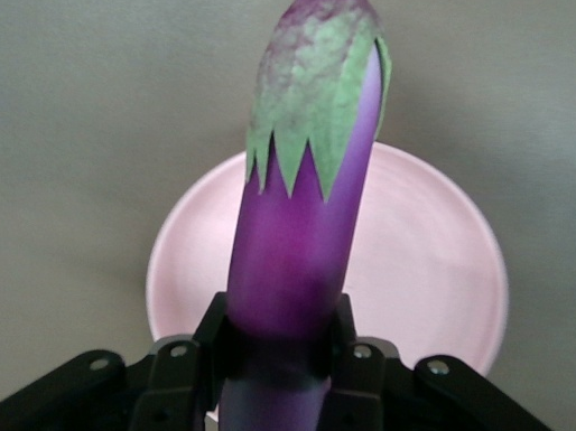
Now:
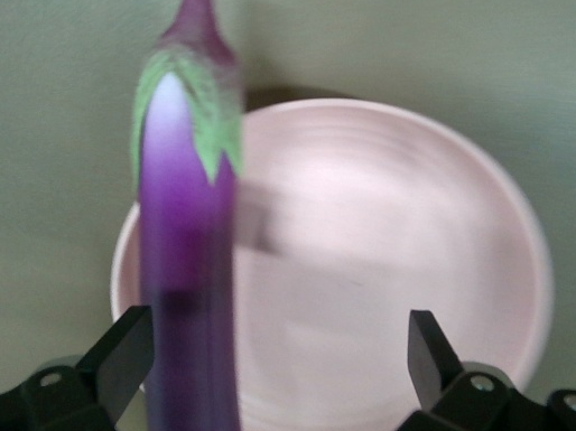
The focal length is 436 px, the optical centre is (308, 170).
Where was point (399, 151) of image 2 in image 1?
[396, 182]
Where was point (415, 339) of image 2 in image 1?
on the gripper
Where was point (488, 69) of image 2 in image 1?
[476, 122]
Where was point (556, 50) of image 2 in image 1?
[534, 112]
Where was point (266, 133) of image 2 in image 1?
hidden
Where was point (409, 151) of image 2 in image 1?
[404, 183]
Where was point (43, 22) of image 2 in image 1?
[117, 49]
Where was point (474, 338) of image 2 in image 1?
[446, 346]
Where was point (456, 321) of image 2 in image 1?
[432, 330]
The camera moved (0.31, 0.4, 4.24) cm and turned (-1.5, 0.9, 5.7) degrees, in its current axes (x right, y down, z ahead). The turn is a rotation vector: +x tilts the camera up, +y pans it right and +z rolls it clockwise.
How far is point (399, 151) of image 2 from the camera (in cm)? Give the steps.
In image 1: (396, 182)
Lens distortion: small
With the camera's turn undone = (396, 182) rotated by (1.5, -0.9, -5.7) degrees = (389, 162)
Disparity in y = 162 - 151 = 11 px
Pixels from centre = 162 - 170 = -8 px
Depth = (focal length * move down - pixels from centre * move ahead) / disparity = (436 * 0.4 - (-8) * 4.24) / 11 = (174.4 - (-33.92)) / 11 = 208.32 / 11 = 18.9 cm
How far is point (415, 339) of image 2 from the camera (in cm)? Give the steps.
In image 1: it moves with the camera, so can't triangulate
Estimated depth: about 14.0 cm
